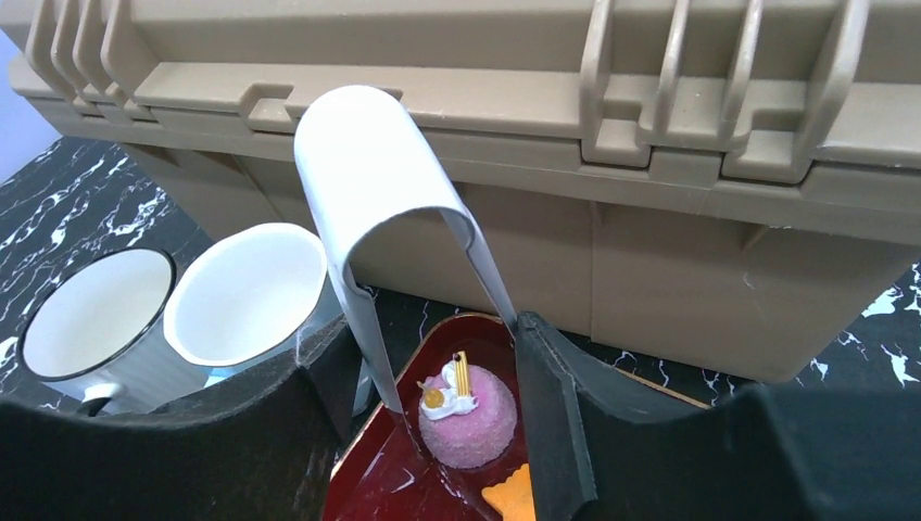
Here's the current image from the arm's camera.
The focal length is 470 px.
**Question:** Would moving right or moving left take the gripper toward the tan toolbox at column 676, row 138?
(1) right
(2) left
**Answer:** 1

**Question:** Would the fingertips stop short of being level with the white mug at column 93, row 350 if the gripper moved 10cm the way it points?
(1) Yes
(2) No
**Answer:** 2

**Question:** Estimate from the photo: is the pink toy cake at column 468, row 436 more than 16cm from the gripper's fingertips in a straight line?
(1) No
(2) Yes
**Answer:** 1

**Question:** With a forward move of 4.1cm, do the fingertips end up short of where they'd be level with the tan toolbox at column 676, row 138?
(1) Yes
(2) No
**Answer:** 2

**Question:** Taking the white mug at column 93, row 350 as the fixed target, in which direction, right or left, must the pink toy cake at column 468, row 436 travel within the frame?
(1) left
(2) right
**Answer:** 1

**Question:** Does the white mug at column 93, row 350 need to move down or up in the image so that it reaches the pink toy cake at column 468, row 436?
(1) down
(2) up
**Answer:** 1

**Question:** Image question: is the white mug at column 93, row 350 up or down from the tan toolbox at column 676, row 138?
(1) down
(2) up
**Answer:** 1

